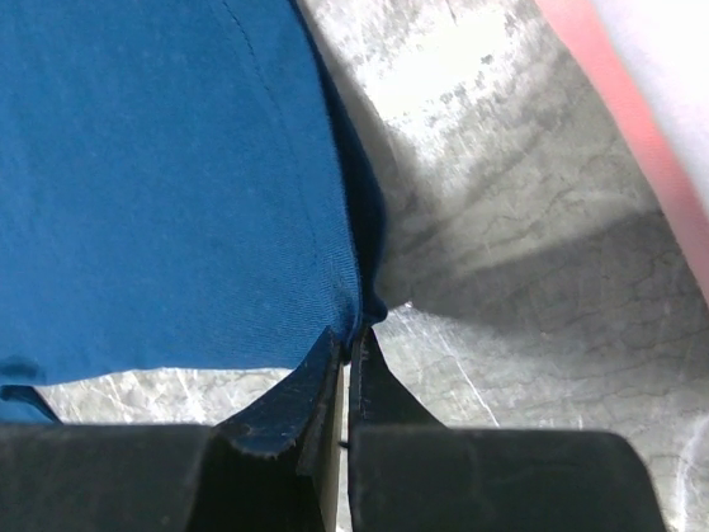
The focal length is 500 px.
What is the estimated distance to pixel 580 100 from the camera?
0.11m

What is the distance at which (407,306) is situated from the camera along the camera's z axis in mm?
156

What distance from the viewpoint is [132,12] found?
0.17 m

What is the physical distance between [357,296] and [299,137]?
0.05 meters

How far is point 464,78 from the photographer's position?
4.65 inches

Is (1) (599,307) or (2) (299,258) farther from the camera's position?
(2) (299,258)

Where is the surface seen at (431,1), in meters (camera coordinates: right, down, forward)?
(0.018, -0.061, 0.115)

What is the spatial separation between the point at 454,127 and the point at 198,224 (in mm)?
111

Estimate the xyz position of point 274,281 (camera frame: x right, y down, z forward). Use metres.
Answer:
(-0.029, 0.006, 0.183)

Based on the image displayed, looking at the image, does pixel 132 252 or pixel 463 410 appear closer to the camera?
pixel 463 410

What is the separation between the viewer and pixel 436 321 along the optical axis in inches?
5.99

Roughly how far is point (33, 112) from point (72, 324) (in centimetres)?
12.6

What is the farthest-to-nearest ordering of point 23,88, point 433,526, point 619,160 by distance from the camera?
point 23,88 > point 619,160 > point 433,526

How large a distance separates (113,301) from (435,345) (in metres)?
0.18

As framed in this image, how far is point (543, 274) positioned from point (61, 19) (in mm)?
191

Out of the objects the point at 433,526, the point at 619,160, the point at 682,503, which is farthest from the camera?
the point at 682,503

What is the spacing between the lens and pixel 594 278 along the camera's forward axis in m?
0.12

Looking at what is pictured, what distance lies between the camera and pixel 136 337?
0.26 metres

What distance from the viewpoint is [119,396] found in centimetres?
30.8

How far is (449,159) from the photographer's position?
128 millimetres

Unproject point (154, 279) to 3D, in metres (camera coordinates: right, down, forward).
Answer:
(-0.090, 0.006, 0.227)

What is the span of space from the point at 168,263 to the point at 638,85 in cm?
18.4

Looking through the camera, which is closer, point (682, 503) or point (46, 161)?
point (682, 503)
